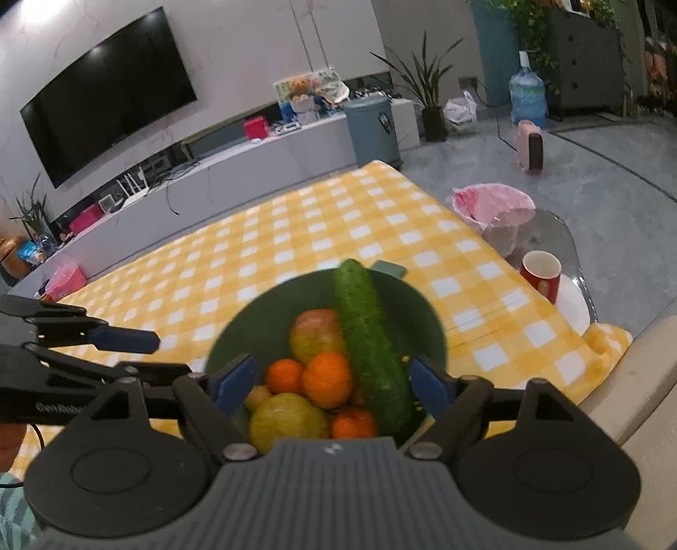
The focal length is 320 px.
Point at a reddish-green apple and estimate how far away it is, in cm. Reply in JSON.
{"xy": [315, 334], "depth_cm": 27.7}
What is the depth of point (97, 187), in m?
1.702
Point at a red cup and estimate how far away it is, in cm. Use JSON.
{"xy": [541, 270], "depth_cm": 51.7}
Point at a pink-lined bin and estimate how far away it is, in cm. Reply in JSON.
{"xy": [490, 203], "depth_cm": 83.8}
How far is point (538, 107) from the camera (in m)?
1.626
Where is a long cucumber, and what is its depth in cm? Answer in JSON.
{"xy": [368, 339], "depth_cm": 22.8}
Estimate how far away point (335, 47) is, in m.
1.566
